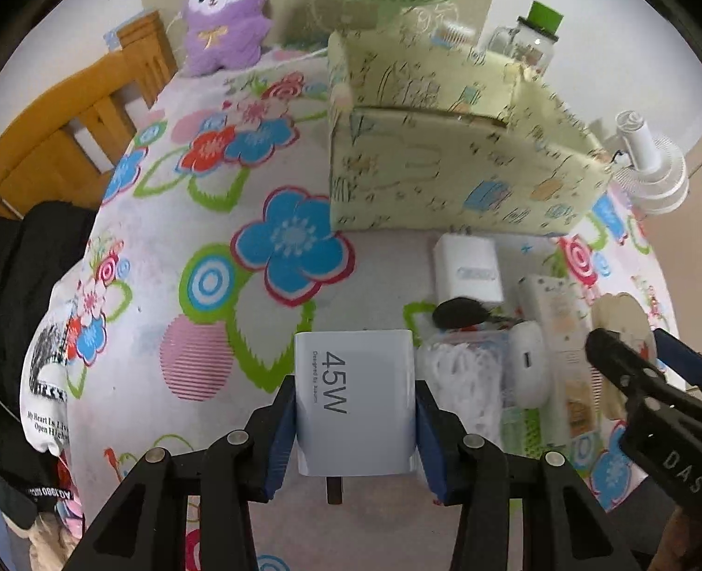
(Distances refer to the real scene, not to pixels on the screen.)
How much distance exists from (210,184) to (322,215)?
10.7 cm

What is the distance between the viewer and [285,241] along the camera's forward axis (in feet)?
0.637

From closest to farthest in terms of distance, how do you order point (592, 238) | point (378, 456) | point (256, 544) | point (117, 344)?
point (378, 456)
point (256, 544)
point (117, 344)
point (592, 238)

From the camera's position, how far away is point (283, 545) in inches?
4.59

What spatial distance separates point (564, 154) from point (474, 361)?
13.6cm

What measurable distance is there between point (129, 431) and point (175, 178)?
21.9cm

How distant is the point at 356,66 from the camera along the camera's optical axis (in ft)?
0.648

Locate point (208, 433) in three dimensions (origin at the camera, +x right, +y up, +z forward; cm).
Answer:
(-8.9, -8.9, 14.2)

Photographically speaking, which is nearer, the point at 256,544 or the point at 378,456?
the point at 378,456

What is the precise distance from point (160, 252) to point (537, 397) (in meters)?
0.279

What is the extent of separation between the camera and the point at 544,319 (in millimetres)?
159

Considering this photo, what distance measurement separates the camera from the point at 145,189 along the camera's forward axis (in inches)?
8.41

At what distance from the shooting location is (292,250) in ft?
0.630

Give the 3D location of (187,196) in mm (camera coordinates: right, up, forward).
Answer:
(-141, 80, 209)

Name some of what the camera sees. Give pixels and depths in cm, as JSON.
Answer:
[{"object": "white adapter", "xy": [466, 269], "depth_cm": 16.8}]

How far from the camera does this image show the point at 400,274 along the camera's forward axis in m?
0.189

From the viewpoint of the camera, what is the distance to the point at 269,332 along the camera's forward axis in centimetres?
17.0
